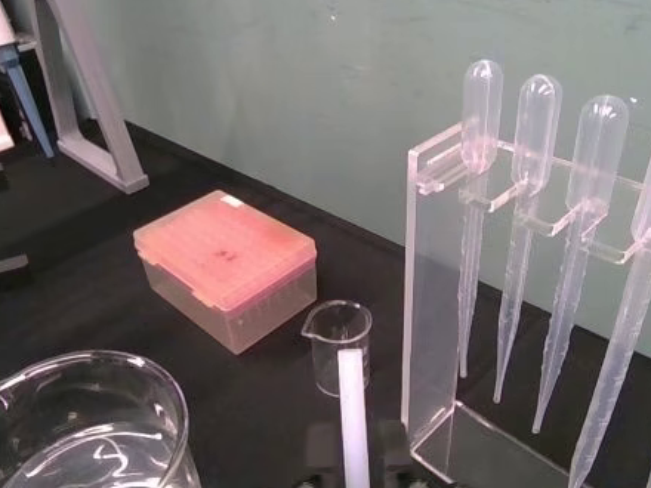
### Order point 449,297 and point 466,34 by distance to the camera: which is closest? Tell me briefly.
The closer one is point 449,297.

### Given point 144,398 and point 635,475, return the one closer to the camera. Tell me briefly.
Looks like point 144,398.

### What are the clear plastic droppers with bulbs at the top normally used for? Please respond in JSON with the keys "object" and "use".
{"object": "plastic dropper", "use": "drawing up and dispensing small amounts of liquid"}

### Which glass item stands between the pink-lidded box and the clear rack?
A small glass beaker with a pouring spout stands between the box and the rack.

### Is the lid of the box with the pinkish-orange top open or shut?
The lid of the box is shut.

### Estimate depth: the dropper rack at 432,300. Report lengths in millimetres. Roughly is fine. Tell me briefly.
I'd estimate 268 mm.

